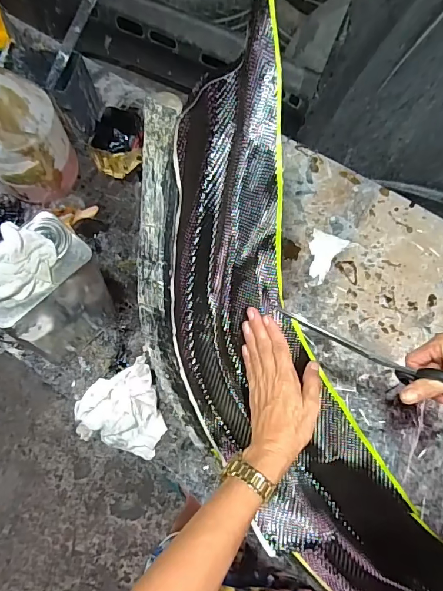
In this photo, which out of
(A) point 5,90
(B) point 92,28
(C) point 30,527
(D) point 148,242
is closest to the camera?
(D) point 148,242

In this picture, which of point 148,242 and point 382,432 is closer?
point 148,242

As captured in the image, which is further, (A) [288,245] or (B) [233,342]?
(A) [288,245]

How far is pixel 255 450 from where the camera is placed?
17.38 inches

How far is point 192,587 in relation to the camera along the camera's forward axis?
34.3 centimetres

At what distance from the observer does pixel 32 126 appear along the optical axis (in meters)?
0.665

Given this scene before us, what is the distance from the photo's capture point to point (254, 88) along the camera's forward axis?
45.6 centimetres

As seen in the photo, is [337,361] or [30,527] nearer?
[337,361]

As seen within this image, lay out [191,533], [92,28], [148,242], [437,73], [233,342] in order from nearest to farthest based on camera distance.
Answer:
1. [191,533]
2. [148,242]
3. [233,342]
4. [437,73]
5. [92,28]

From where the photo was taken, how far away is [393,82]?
4.138 feet

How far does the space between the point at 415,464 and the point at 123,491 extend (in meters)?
1.021

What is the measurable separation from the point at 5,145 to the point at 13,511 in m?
1.258

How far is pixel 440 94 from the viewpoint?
1.232m

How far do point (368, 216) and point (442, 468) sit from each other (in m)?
0.468

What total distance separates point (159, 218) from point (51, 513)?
1331 millimetres

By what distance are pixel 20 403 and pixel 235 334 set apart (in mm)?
1232

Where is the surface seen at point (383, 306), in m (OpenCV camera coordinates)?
(0.297, 0.023, 0.752)

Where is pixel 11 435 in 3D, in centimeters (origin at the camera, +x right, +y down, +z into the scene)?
(-76.0, 50.7, 141.4)

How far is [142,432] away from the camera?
2.182ft

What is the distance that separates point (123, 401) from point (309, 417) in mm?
336

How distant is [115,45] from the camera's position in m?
1.769

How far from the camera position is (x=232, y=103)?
16.26 inches

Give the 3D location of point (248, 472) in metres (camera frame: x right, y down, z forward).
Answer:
(0.028, 0.185, 0.411)
